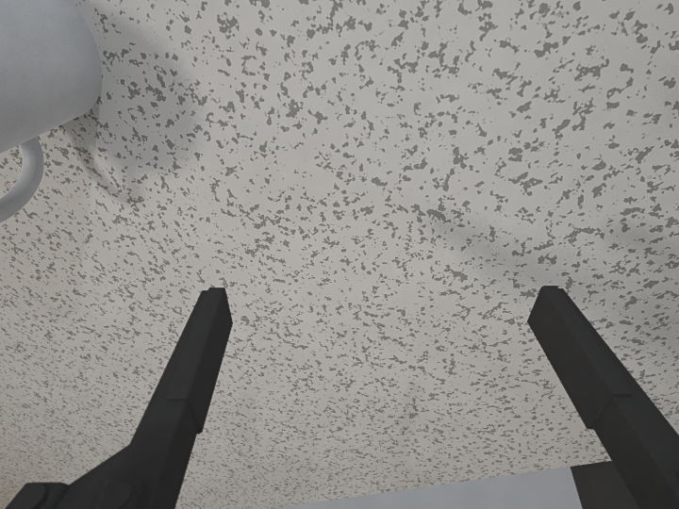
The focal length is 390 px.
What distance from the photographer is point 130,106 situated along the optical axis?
0.720ft

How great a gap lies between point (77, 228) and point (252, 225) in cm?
13.7

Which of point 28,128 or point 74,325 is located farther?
point 74,325

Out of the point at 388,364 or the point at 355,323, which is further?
the point at 388,364

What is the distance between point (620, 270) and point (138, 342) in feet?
1.266

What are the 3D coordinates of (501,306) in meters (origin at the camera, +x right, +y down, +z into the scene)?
(0.110, 0.036, 0.264)

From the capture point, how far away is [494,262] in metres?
0.243

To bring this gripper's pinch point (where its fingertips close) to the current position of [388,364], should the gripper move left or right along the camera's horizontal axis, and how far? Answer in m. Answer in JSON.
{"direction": "right", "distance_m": 0.027}

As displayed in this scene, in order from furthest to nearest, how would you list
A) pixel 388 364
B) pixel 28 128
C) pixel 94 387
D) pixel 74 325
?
1. pixel 94 387
2. pixel 74 325
3. pixel 388 364
4. pixel 28 128

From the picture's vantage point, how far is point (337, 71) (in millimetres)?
190

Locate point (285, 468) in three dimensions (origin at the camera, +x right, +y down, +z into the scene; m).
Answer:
(-0.067, 0.264, 0.477)

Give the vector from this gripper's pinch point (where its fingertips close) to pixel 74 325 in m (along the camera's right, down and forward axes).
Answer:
(-0.262, 0.051, 0.242)

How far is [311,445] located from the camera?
429 millimetres

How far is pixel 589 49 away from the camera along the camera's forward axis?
0.168 meters

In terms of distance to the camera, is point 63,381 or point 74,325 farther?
point 63,381

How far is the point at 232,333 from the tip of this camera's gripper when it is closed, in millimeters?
240

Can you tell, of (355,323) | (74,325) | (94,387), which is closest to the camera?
(355,323)

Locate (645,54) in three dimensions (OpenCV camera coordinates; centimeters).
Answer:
(13.1, -8.6, 16.6)

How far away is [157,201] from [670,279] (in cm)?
32.2

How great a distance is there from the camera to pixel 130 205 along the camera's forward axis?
0.263 m

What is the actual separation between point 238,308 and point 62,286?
15.6 centimetres

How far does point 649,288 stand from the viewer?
23.6 cm

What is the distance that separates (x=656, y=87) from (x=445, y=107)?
91mm

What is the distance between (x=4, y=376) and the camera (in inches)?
17.72

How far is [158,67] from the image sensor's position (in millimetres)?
203

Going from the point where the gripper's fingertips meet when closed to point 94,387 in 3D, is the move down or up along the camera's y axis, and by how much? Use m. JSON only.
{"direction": "down", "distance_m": 0.133}

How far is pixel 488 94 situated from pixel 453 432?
0.307 meters
